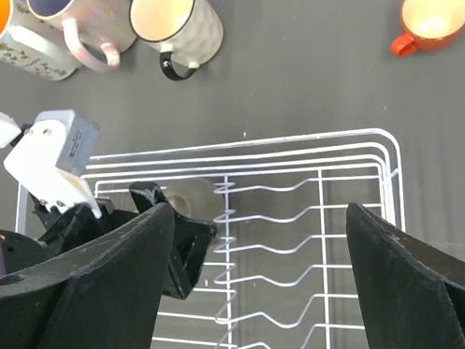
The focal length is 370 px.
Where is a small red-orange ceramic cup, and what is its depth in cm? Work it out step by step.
Position in the image: (435, 10)
Endpoints: (400, 12), (463, 28)
Size in pixels = √((463 - 400)² + (28 - 12)²) = 65 px
Real size ≈ 6.0 cm
Distance = focal length × real size / size in pixels = 370 × 6.0 / 65 = 34.2 cm
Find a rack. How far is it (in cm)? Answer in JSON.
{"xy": [271, 312], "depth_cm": 41.1}
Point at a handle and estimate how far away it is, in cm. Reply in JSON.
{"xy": [402, 46], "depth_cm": 36.3}
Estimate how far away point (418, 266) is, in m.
0.085
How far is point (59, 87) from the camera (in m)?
0.562
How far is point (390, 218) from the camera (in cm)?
38.6
